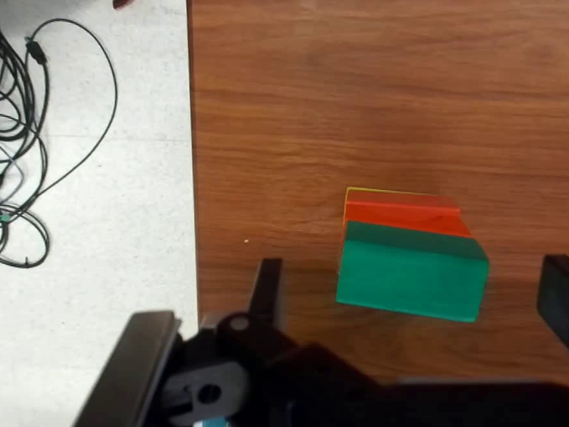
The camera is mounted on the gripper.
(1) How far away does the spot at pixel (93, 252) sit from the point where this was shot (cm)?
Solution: Approx. 131.1 centimetres
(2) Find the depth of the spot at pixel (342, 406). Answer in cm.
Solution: Approx. 8.0 centimetres
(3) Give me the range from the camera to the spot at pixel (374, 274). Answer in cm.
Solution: Approx. 21.8 centimetres
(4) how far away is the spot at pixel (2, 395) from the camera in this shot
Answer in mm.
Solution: Approx. 1486 millimetres
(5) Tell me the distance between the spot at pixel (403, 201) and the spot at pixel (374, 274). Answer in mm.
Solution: Approx. 72 millimetres
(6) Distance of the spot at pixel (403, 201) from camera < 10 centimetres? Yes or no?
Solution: No
